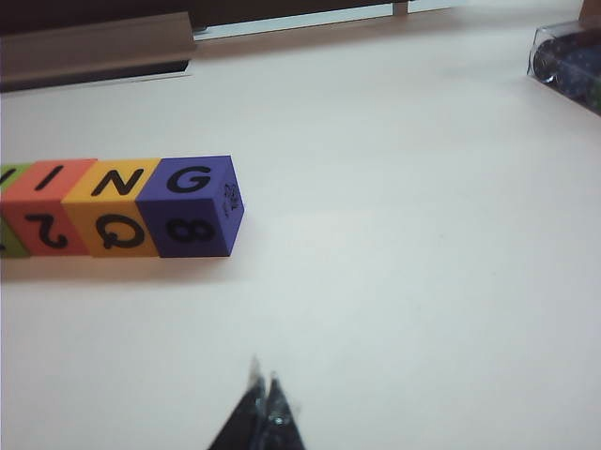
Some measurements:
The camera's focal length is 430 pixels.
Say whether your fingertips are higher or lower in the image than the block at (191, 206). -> lower
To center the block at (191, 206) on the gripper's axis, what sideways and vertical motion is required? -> left 6.8 cm / down 5.0 cm
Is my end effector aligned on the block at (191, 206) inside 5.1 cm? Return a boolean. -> false
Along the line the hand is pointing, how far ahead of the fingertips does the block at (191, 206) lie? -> 17.3 cm
